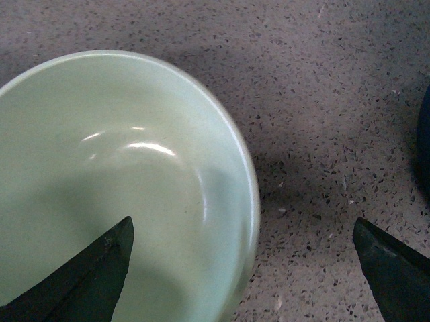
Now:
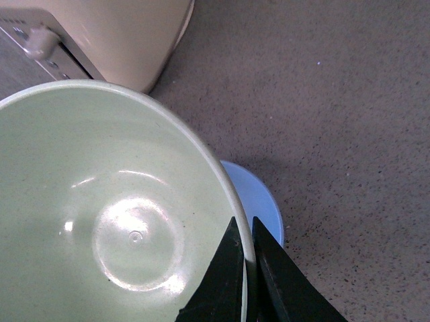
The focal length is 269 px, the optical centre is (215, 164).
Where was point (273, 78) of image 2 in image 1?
out of view
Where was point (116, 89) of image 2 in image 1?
moved
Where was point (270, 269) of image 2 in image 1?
on the gripper
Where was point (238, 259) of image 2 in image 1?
on the gripper
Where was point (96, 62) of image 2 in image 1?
out of view
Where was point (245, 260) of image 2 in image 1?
on the gripper
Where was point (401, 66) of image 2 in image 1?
out of view
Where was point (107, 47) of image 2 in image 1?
out of view
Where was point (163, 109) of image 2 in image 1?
moved
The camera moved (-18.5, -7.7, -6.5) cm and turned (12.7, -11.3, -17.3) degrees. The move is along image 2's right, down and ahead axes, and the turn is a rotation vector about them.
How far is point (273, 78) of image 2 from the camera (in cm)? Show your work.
Match in image 1: out of view, so can't triangulate
Depth ≈ 33.0 cm
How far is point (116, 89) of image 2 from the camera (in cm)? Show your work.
Match in image 1: it moved, so can't triangulate
Depth ≈ 8.2 cm
